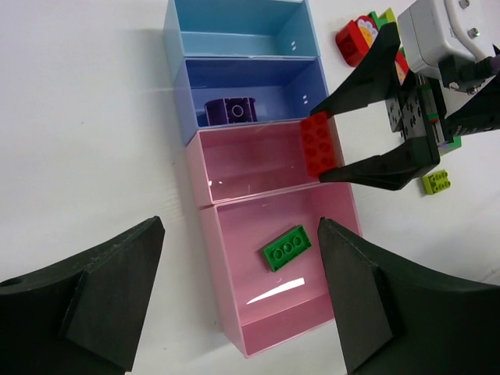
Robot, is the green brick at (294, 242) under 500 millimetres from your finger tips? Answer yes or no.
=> Yes
